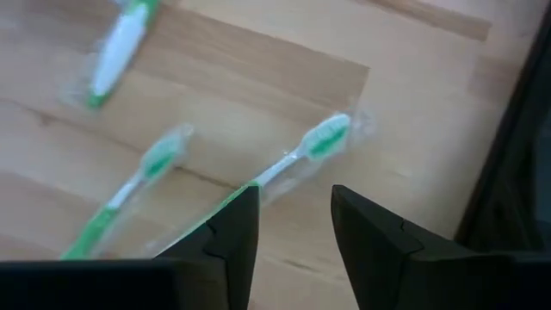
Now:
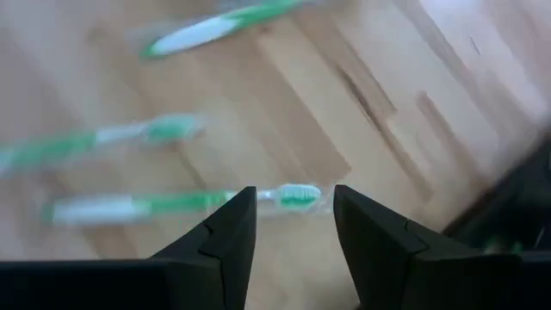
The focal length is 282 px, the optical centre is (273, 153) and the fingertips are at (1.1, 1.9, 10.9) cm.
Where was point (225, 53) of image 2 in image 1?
[162, 49]
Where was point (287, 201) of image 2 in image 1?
[320, 148]
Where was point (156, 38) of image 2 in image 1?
[88, 82]
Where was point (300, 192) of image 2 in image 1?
[326, 131]
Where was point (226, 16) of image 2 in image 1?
[131, 7]
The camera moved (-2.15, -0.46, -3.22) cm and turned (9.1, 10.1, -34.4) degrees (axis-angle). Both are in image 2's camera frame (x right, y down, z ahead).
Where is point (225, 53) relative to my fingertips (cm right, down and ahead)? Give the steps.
Same point in image 1: (162, 49)
Lens distortion: small
Without the rotation = (162, 49) rotated by (-9.1, -10.1, 34.4) degrees = (180, 32)
Parallax in x = 180 - 225 = -45 px
Pixels from centre = 180 - 273 = -93 px
Depth = (focal length * move right - pixels from centre * move ahead) / parallax = (282 * (-2.15) - (-93) * (-3.22)) / (-45) = (-606.3 - 299.46) / (-45) = -905.76 / (-45) = 20.1 cm
Right of the camera = (x - centre x) * depth / focal length = (225 - 273) * 20.1 / 282 = -3.4 cm
Down from the camera = (y - centre y) * depth / focal length = (53 - 153) * 20.1 / 282 = -7.1 cm
From the fingertips = (right, down, depth) - fingertips = (-3.4, -7.1, 20.1) - (1.1, 1.9, 10.9) = (-4.5, -9.0, 9.2) cm
If I closed now, would that point be between the fingertips? no
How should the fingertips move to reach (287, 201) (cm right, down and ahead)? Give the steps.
Same point in image 1: (320, 148)
Lens distortion: small
Without the rotation = (320, 148) rotated by (-9.1, -10.1, 34.4) degrees = (254, 203)
Parallax in x = 254 - 287 = -33 px
Pixels from centre = 254 - 273 = -19 px
Depth = (focal length * move right - pixels from centre * move ahead) / parallax = (282 * (-2.15) - (-19) * (-3.22)) / (-33) = (-606.3 - 61.18) / (-33) = -667.48 / (-33) = 20.2 cm
Right of the camera = (x - centre x) * depth / focal length = (287 - 273) * 20.2 / 282 = 1.0 cm
Down from the camera = (y - centre y) * depth / focal length = (201 - 153) * 20.2 / 282 = 3.4 cm
From the fingertips = (right, down, depth) - fingertips = (1.0, 3.4, 20.2) - (1.1, 1.9, 10.9) = (-0.1, 1.5, 9.3) cm
If I closed now, would that point be between the fingertips? no
